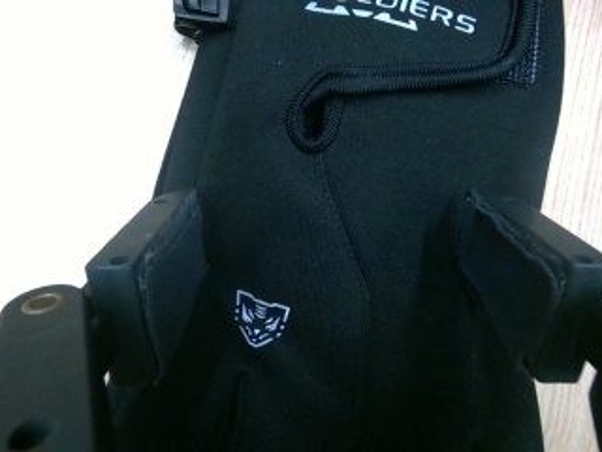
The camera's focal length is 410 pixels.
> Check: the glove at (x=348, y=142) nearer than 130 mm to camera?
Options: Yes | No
Yes
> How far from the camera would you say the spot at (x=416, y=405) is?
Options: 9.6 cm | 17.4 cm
9.6 cm
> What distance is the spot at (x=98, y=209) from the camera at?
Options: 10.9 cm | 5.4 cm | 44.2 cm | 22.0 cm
10.9 cm
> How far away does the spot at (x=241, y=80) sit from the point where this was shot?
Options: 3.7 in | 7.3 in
3.7 in
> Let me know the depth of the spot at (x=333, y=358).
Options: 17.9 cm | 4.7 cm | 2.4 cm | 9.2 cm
9.2 cm
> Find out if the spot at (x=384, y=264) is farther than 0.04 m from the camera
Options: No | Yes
Yes
